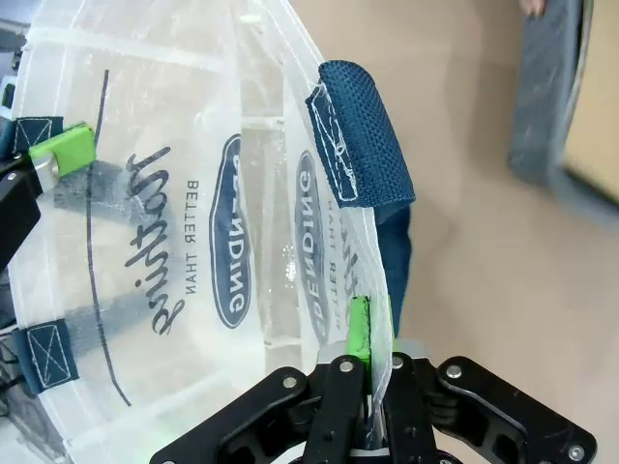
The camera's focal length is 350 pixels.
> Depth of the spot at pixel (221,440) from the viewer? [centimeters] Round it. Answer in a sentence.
It's about 8 centimeters away.
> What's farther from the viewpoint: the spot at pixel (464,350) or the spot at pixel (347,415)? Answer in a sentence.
The spot at pixel (464,350) is the farther one.
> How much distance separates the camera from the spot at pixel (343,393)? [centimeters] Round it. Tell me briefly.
Somewhere near 9 centimeters.
